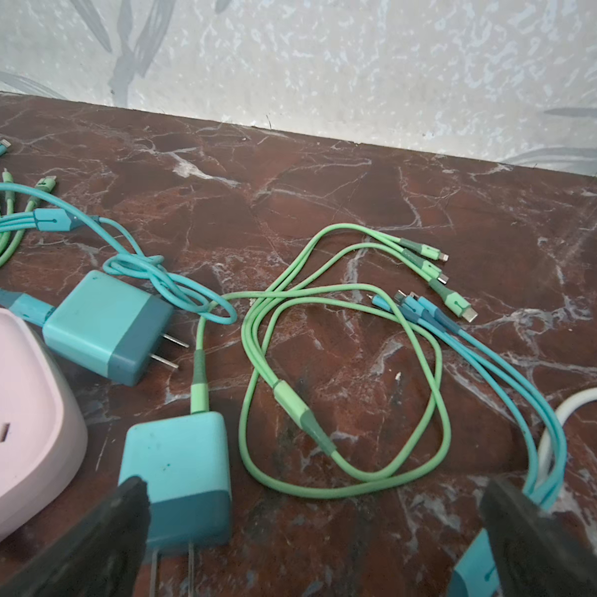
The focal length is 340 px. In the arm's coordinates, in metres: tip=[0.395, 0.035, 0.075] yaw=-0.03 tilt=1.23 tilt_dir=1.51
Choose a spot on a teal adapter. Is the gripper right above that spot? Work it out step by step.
Teal adapter: at (176, 464)
Spot straight below the gripper: (295, 542)
Offset right in the picture ≈ -0.049 m
Offset up in the picture ≈ 0.020 m
Picture right, in the arm's axes = (cos(yaw), sin(yaw)) = (cos(-0.03), sin(-0.03)) = (1.000, -0.030)
Picture up, in the arm's axes = (-sin(yaw), cos(yaw)) = (0.030, 1.000)
Move = offset right * picture right + offset up * picture up = -0.049 * (1.000, -0.030) + 0.020 * (0.030, 1.000) = (-0.048, 0.021) m
New position = tip + move = (0.395, 0.035) + (-0.048, 0.021) = (0.347, 0.056) m
Distance to move = sqrt((-0.048)^2 + 0.021^2) = 0.052 m
Lined up (within 0.02 m)? 0.052 >= 0.02, so no
